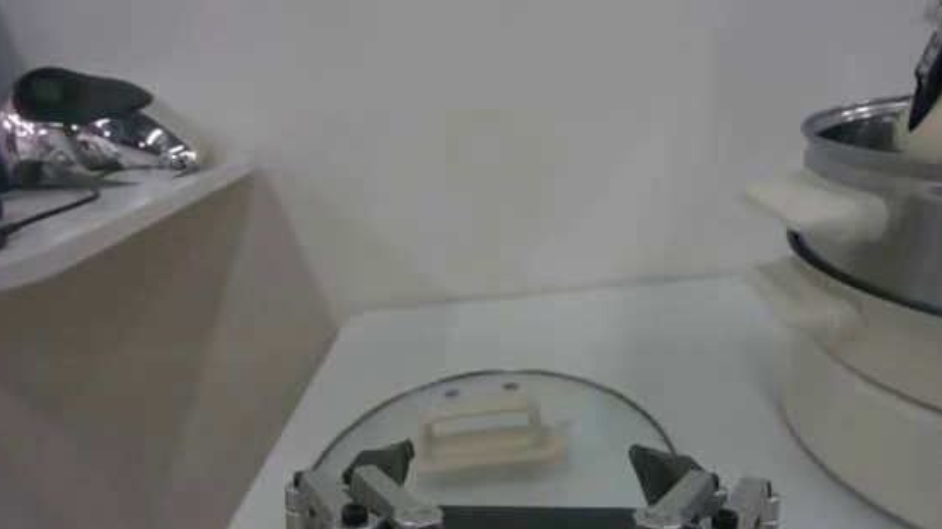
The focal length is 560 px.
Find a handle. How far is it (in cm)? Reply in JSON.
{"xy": [831, 212], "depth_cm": 28.6}
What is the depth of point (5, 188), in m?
0.569
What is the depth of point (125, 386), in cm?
78.0
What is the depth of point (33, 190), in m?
0.557
